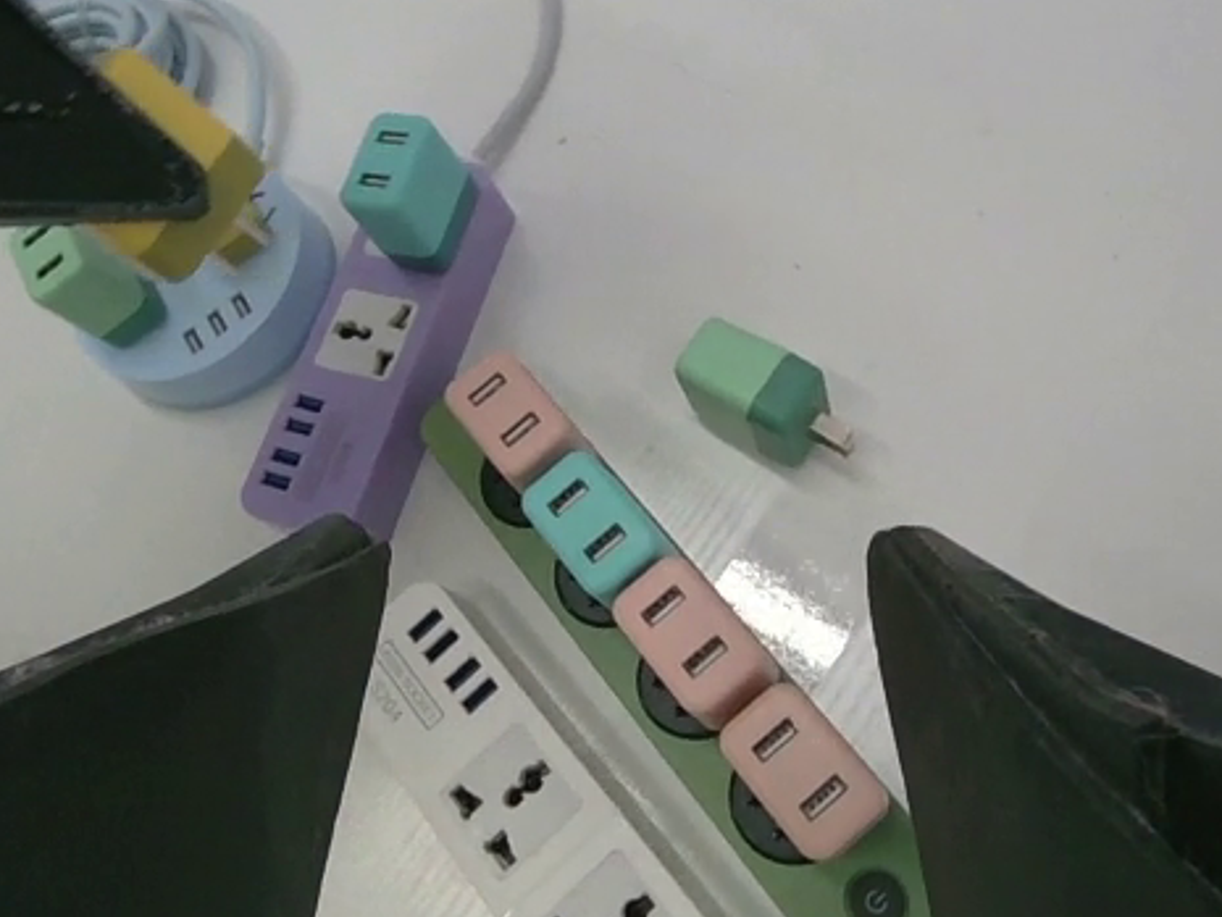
Query: To head to the teal plug at (755, 390), should the yellow plug at (169, 250) move down or up in the image?
Result: Down
Query: Which way, right or left, should the yellow plug at (169, 250) be shifted to be centred horizontally in the image?
Result: Right
Query: In the wrist camera image, does the yellow plug at (169, 250) need to be moved right or left to be at the teal plug at (755, 390)?
Result: Right
